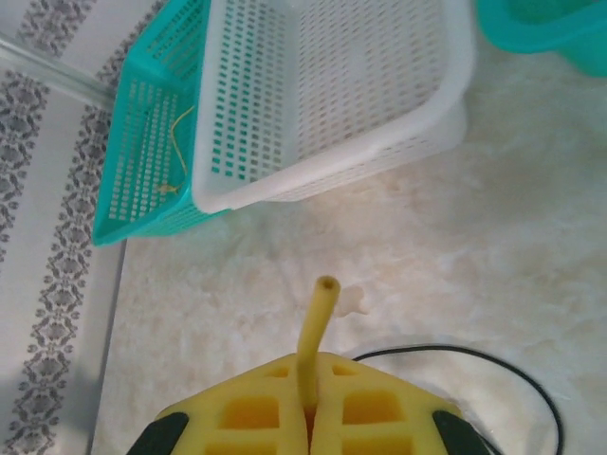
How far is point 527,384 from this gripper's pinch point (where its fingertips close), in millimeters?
204

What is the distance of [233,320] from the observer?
436mm

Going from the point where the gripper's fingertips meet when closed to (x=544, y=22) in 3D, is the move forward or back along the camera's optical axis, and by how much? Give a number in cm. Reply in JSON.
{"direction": "forward", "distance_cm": 7.7}

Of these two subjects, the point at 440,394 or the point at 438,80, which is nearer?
the point at 440,394

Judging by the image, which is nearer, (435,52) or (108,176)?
(435,52)

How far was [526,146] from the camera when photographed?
26.2 centimetres

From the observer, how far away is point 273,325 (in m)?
0.391

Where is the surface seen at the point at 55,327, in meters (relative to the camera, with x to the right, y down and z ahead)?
(-0.447, 0.173, 0.664)

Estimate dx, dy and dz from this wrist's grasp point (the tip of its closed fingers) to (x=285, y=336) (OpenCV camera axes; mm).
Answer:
(-19, 71, 282)

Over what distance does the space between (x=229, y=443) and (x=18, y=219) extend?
0.772 meters

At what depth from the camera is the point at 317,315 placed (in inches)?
2.73

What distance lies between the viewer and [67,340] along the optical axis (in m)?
0.676

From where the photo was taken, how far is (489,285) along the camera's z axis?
0.847ft

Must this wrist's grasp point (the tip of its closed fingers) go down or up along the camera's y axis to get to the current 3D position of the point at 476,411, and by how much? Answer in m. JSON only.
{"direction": "down", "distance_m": 0.084}

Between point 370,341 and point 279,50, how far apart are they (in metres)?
0.358

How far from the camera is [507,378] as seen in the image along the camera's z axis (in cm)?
23.7

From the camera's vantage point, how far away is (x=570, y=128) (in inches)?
9.69

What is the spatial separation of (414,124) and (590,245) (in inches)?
5.22

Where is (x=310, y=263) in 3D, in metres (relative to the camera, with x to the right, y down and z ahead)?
(0.007, 0.032, 0.376)

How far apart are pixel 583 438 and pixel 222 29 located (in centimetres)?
47.4

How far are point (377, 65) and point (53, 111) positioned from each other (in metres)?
0.667

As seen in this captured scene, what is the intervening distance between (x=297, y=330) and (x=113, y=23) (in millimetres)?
610

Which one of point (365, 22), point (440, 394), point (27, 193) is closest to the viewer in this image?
point (440, 394)

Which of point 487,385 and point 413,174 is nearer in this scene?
point 487,385

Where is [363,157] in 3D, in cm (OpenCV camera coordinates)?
(3.7, -4.5, 22.9)

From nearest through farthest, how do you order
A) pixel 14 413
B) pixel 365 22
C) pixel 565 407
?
pixel 565 407
pixel 365 22
pixel 14 413

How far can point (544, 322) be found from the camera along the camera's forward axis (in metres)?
0.231
